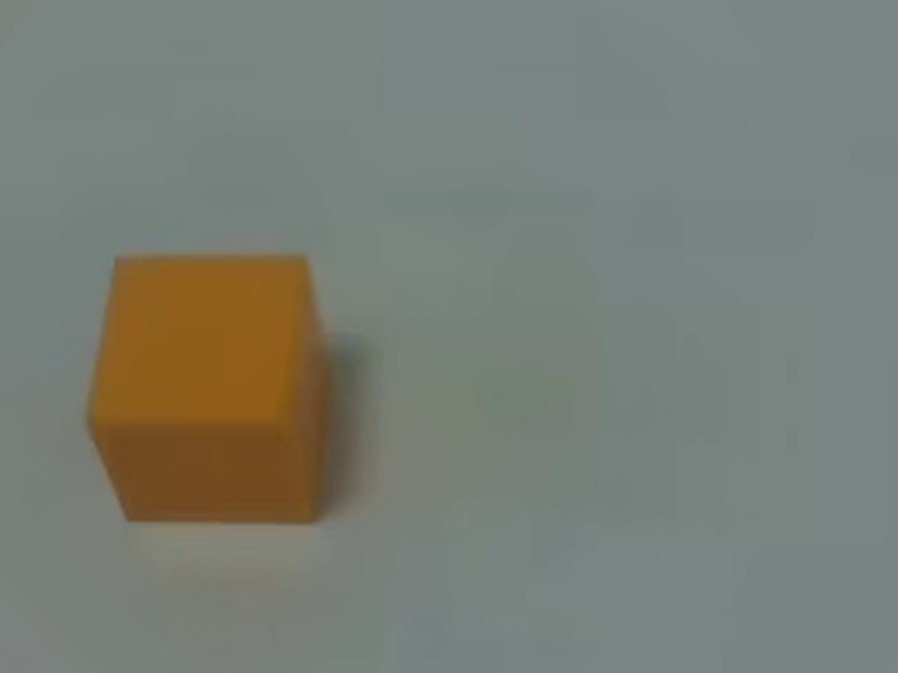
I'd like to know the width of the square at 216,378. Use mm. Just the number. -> 49
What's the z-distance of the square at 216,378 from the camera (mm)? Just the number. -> 393
